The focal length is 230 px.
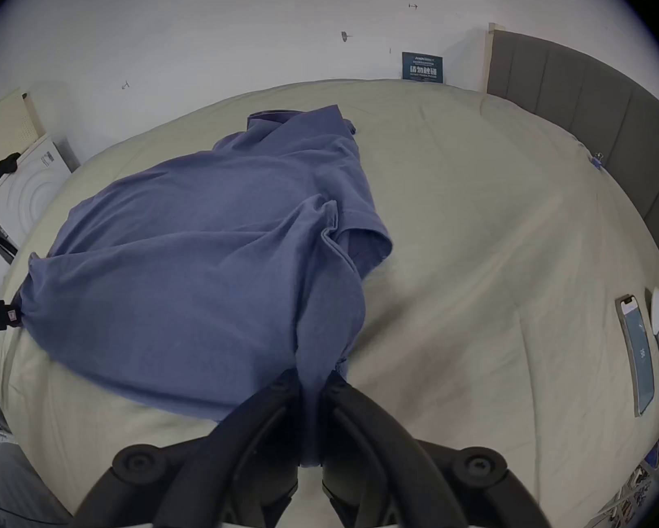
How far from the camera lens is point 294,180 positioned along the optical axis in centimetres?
21.9

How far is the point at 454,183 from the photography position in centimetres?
22.1

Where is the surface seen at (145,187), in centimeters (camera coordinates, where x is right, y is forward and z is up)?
(-27.2, 26.0, 11.8)

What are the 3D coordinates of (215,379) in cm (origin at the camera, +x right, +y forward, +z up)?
(-7.2, 12.4, -7.4)

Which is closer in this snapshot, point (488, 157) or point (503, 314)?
point (503, 314)

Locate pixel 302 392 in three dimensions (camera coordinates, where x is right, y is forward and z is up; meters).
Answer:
(-0.011, 0.090, -0.055)

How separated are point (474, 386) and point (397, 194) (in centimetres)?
17.5

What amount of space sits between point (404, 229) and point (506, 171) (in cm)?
20.7

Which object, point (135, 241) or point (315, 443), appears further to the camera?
point (135, 241)

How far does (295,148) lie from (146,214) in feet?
0.67

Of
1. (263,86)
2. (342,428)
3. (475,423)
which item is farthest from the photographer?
(263,86)

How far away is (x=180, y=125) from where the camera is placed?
1.744 feet

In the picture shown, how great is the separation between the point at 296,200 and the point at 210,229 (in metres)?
0.09

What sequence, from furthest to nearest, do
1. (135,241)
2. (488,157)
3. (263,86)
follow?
(263,86)
(488,157)
(135,241)

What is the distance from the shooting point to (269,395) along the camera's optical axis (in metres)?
0.08

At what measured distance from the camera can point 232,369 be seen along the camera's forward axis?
0.13m

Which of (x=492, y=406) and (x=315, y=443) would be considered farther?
(x=492, y=406)

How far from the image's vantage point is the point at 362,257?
0.16 m

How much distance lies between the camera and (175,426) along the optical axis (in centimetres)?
10.8

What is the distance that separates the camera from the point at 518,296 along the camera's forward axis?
14.1 centimetres

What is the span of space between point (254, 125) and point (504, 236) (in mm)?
330

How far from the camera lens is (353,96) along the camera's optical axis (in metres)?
0.46

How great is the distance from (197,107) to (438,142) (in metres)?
0.99
